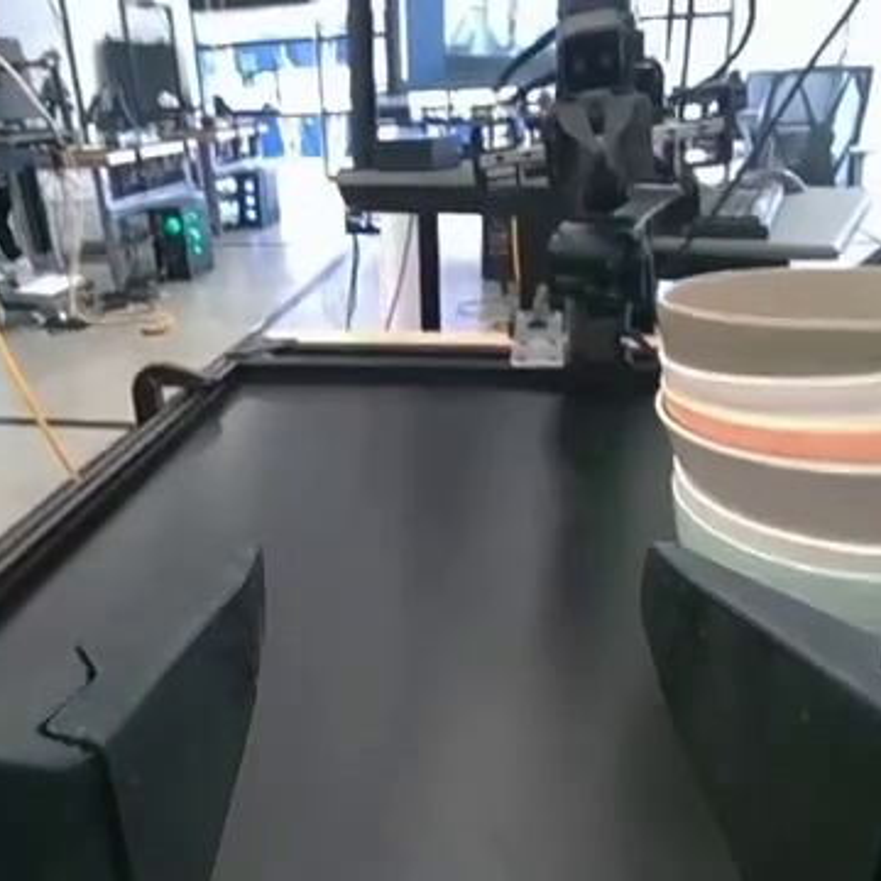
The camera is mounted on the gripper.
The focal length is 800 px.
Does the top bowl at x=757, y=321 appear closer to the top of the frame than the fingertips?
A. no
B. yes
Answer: B
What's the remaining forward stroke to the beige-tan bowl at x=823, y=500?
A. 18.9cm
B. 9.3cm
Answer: A
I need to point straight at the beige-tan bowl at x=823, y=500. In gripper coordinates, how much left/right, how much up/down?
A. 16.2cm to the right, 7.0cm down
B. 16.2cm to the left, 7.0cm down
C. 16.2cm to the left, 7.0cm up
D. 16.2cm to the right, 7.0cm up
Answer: A
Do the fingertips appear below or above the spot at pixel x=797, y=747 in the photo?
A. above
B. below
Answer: A
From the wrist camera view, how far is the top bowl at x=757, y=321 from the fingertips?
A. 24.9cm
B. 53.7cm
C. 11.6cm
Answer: A
